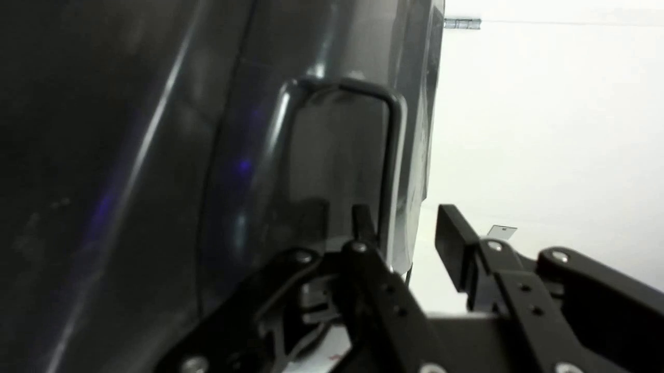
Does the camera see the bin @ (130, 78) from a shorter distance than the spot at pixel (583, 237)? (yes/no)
Yes
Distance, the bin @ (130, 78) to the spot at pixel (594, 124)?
About 1293 mm
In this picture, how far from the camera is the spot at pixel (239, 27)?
About 124 mm
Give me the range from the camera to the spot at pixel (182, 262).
About 111 mm
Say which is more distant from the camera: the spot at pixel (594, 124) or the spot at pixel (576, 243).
The spot at pixel (576, 243)
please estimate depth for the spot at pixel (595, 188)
About 1414 mm
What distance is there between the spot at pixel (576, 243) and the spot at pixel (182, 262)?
About 2262 mm
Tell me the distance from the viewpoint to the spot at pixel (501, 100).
About 1100 mm
